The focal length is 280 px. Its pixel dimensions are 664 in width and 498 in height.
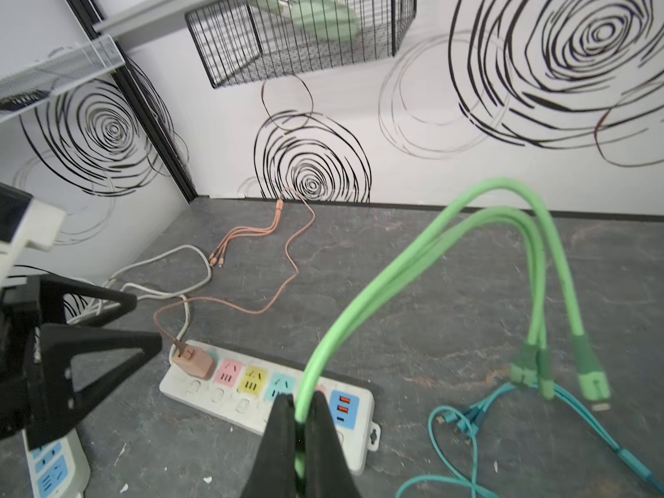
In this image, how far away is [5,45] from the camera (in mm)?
450

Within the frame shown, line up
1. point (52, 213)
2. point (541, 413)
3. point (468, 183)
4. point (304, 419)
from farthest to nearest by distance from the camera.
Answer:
point (468, 183)
point (541, 413)
point (52, 213)
point (304, 419)

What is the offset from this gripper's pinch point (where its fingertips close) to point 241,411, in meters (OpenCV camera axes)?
(-0.103, 0.144, 0.252)

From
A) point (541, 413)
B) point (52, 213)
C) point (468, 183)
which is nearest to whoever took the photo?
point (52, 213)

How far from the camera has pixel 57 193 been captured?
0.548 meters

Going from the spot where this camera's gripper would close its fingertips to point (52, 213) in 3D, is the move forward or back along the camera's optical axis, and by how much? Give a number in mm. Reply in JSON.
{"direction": "forward", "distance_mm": 75}

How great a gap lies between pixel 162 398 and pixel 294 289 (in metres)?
0.262

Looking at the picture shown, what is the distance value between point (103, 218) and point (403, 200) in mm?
734

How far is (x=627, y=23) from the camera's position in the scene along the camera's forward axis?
1.263ft

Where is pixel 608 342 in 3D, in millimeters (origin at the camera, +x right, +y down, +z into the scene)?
(322, 103, 373)

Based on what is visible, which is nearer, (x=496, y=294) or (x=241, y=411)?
(x=241, y=411)

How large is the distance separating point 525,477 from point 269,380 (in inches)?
11.14

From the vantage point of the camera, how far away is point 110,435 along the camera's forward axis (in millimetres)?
374

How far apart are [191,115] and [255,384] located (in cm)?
66.2

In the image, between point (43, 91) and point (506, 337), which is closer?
point (506, 337)

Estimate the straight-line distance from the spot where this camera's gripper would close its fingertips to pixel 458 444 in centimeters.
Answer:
31.0

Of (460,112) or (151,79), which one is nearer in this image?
(460,112)

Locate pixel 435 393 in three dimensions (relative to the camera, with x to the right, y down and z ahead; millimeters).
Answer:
(124, 165, 359)

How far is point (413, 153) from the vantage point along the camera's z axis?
1.888 feet

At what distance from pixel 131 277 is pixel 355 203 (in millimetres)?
560

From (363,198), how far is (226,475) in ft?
1.806

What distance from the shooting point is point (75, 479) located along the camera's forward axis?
32.2 centimetres

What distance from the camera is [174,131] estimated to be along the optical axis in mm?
753

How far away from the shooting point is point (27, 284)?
0.656ft

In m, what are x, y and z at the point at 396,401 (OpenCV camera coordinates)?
(0.077, 0.176, 0.358)

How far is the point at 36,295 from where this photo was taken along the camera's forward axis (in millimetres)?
187

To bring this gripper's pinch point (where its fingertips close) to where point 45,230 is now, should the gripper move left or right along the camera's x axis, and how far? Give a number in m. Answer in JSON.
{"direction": "left", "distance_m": 0.182}
